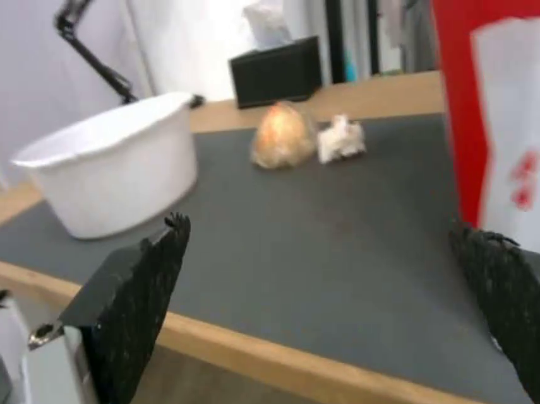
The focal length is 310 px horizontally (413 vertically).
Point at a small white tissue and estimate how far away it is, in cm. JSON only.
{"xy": [340, 140], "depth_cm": 40.3}
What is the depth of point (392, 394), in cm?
18.5
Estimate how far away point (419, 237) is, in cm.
27.9
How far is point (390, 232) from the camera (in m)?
0.293
